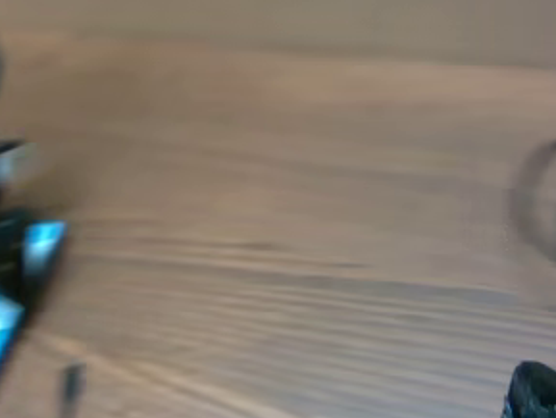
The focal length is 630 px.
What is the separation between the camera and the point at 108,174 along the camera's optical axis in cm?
56.0

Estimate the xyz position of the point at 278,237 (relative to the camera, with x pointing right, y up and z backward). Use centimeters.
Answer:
(-0.2, -2.2, -49.4)

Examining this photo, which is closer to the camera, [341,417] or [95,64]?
[341,417]

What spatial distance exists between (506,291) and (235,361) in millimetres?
189

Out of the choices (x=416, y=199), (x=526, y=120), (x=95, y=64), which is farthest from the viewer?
(x=95, y=64)

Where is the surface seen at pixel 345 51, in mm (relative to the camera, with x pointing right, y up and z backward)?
(67, 162, -640)

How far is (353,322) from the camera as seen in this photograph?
44.1 cm

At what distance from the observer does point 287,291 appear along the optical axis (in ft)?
1.514

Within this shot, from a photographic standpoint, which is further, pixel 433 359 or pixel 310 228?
pixel 310 228

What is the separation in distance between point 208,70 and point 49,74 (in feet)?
0.622

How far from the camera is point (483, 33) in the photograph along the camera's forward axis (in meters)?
0.584

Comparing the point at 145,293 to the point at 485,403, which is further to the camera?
the point at 145,293

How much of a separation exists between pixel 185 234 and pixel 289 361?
14.0 cm

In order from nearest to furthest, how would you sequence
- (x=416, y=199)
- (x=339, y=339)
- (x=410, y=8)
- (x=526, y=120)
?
1. (x=339, y=339)
2. (x=416, y=199)
3. (x=526, y=120)
4. (x=410, y=8)

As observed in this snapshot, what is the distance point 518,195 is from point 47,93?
0.477 m

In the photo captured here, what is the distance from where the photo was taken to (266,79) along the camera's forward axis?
0.626 metres

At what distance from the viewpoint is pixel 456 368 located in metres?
0.413

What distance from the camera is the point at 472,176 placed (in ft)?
1.692

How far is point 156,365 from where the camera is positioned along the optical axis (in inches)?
17.02

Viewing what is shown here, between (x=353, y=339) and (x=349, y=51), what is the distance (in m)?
0.324

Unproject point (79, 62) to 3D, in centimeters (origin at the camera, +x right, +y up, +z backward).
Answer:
(-22.7, 16.7, -68.4)

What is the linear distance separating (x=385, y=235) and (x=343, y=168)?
3.06 inches

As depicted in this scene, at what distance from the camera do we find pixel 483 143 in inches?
21.12
